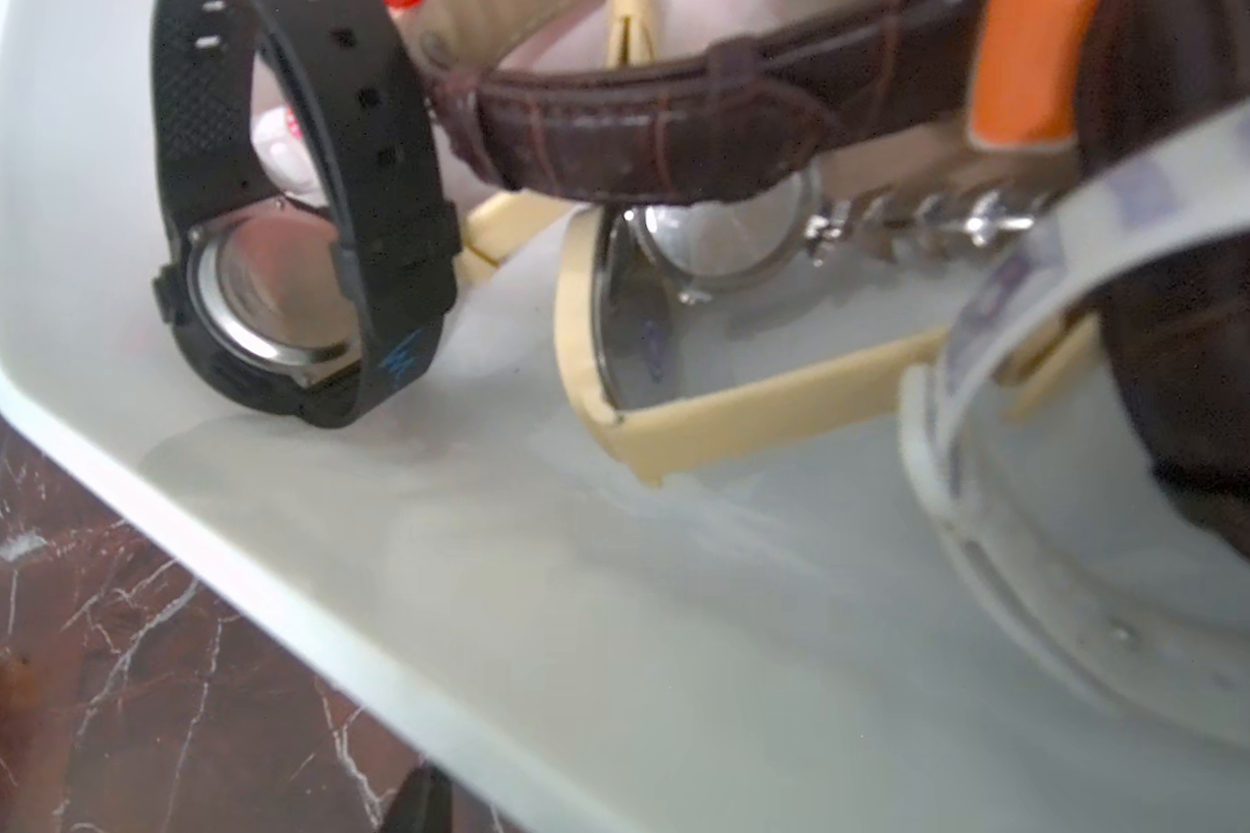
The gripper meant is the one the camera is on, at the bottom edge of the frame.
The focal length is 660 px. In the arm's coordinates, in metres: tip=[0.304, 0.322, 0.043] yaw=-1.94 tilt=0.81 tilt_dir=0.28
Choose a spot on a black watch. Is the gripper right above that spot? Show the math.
Black watch: at (305, 297)
Spot straight below the gripper: (618, 746)
Error right in the picture ≈ -0.055 m
Error up in the picture ≈ 0.079 m
Picture right, in the arm's axes = (cos(yaw), sin(yaw)) = (cos(-1.94), sin(-1.94)) = (-0.361, -0.933)
Picture up, in the arm's axes = (-sin(yaw), cos(yaw)) = (0.933, -0.361)
Move = error right * picture right + error up * picture up = -0.055 * (-0.361, -0.933) + 0.079 * (0.933, -0.361) = (0.094, 0.023) m
Goal = tip + move = (0.304, 0.322) + (0.094, 0.023) = (0.398, 0.345) m
Length of the move = sqrt(0.094^2 + 0.023^2) = 0.097 m
Lined up (within 0.02 m)? 0.097 >= 0.02, so no
